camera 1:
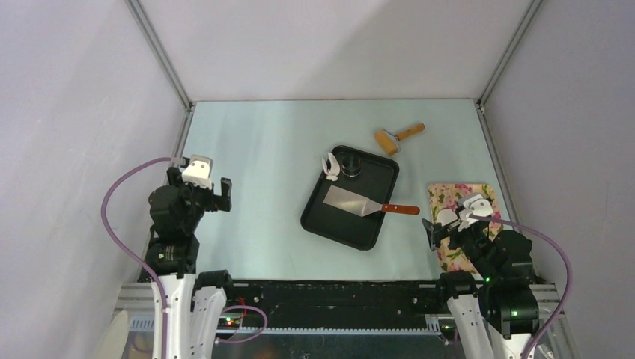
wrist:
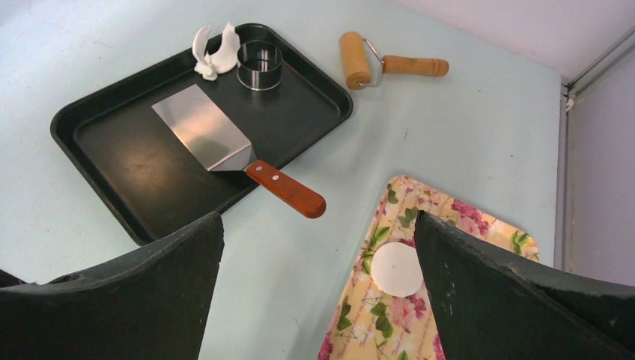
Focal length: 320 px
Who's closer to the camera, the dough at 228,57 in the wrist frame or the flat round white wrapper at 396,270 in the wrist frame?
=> The flat round white wrapper
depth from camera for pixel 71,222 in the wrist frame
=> 0.362 metres
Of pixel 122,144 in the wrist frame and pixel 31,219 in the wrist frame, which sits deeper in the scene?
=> Pixel 122,144 in the wrist frame
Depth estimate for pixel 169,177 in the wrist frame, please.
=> 0.403 metres
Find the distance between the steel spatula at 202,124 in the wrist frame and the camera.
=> 0.447 metres
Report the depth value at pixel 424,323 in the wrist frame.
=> 0.363 metres
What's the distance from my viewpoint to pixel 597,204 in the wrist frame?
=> 0.476 metres
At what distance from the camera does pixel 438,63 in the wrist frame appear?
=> 0.547 metres
